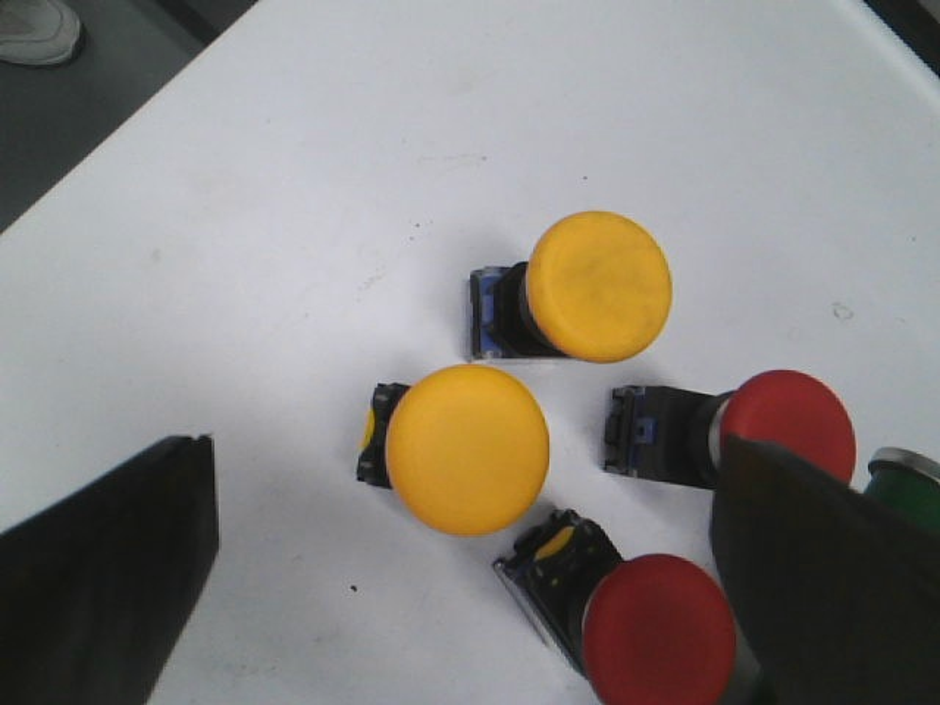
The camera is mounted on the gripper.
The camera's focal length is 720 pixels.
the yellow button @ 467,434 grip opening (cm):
3.8
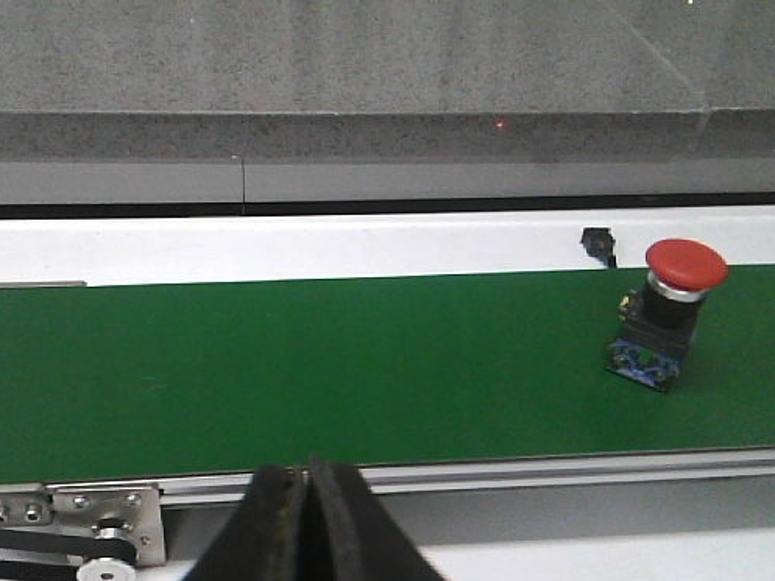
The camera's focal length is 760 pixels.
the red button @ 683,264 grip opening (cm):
3.9
